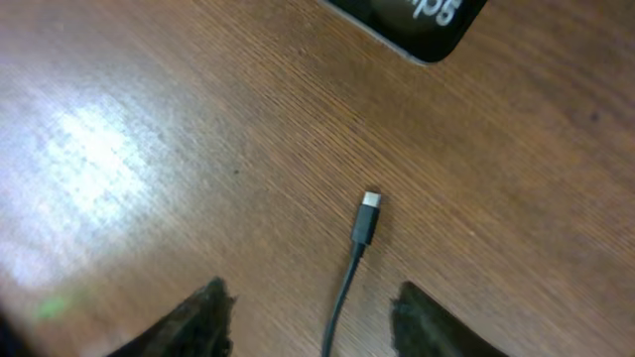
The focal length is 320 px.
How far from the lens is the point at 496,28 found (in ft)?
0.48

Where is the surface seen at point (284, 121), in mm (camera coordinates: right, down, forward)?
(-16, -29, 169)

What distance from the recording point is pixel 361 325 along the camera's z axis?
0.16 m

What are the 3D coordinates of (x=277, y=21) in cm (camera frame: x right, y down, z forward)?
(-2.0, -8.3, 17.0)

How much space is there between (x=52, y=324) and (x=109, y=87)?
0.510ft

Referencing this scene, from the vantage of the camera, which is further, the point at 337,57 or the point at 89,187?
the point at 89,187

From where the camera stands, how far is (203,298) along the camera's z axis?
77 millimetres

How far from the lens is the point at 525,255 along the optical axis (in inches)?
5.71

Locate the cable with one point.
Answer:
(337, 307)

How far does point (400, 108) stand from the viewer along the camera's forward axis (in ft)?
0.51

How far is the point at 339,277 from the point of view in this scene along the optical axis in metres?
0.16

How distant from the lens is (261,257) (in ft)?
0.57

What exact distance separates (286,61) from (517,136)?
11.8 centimetres

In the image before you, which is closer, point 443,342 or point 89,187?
point 443,342

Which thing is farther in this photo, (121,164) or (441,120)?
(121,164)

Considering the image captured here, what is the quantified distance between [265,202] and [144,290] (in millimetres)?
93

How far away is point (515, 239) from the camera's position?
14.6 centimetres

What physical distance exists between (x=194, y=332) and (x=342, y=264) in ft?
0.33
